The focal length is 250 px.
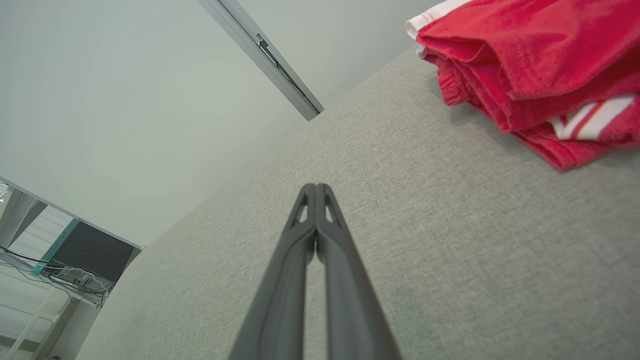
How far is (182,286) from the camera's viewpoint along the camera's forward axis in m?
0.318

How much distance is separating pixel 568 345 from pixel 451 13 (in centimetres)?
22.4

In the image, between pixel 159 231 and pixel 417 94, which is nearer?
pixel 417 94

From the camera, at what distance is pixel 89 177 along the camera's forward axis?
2.734ft

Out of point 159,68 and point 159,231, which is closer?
point 159,68

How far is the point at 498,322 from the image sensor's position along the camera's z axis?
0.116m

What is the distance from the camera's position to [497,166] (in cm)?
16.0

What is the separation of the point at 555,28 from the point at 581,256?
0.125 meters

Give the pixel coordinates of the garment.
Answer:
(529, 70)

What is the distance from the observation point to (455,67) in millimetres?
174

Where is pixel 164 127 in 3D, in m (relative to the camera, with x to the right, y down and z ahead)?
(-0.465, -0.149, 0.729)

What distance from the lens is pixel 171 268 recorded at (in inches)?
14.92

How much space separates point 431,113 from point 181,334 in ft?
1.136

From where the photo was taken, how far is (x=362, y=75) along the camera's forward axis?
65.6 cm

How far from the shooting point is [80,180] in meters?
0.842

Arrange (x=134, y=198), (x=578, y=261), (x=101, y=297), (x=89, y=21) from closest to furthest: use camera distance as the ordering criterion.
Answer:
1. (x=578, y=261)
2. (x=89, y=21)
3. (x=134, y=198)
4. (x=101, y=297)

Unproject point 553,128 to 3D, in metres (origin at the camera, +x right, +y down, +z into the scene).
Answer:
(0.139, -0.029, 0.140)

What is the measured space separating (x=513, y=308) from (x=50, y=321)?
9.848 feet
